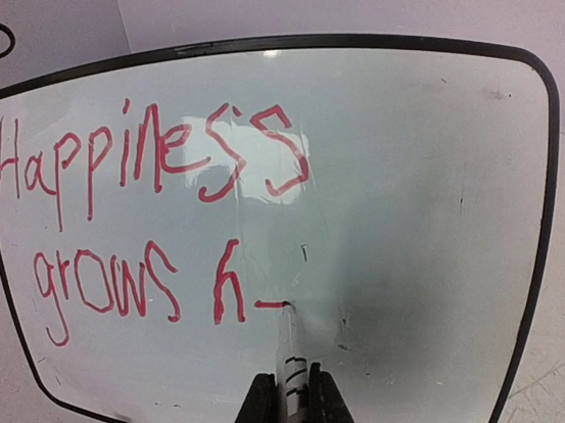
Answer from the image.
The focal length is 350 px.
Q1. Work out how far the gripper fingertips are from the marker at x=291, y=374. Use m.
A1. 0.009 meters

